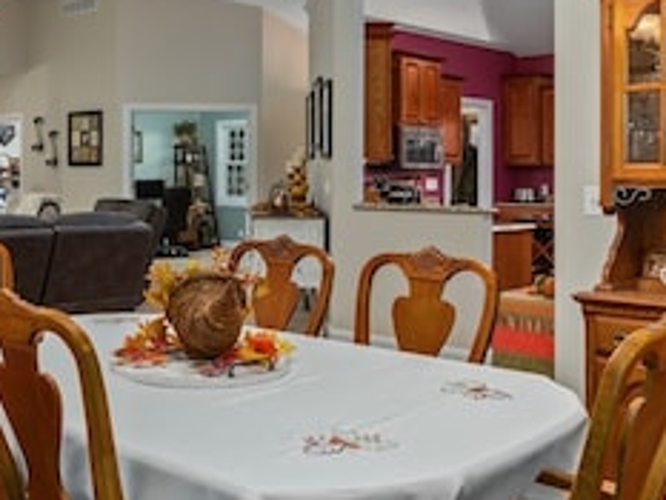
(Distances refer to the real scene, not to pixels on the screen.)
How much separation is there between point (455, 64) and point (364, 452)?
812cm

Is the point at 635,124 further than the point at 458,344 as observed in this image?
No

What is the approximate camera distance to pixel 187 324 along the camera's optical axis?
92.4 inches

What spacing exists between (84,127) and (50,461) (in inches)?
362

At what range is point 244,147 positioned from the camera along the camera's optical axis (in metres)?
12.2

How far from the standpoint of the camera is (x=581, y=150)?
362cm

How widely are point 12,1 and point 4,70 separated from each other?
0.87m

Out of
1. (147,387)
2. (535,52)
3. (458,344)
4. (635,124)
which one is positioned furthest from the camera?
(535,52)

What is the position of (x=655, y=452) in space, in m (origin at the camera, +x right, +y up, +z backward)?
(0.56, -0.35, -1.74)

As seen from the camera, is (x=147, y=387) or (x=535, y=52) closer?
(x=147, y=387)

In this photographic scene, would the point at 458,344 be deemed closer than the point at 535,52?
Yes

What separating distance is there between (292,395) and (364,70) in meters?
5.81

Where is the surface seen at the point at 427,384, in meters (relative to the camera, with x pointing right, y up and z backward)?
(0.22, -0.32, -2.33)

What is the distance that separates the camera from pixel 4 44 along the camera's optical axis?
10818 mm

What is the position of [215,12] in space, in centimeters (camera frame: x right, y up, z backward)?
(-136, 272, -1025)

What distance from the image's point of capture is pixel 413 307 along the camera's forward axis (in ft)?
9.56

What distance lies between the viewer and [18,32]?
431 inches

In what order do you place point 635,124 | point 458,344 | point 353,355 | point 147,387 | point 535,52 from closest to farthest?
point 147,387, point 353,355, point 635,124, point 458,344, point 535,52

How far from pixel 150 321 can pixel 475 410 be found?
0.97m

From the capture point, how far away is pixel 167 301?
239 centimetres

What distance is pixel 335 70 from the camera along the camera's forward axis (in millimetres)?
7179

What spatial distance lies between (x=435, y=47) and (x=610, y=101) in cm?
604

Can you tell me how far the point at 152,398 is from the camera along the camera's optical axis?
210 cm
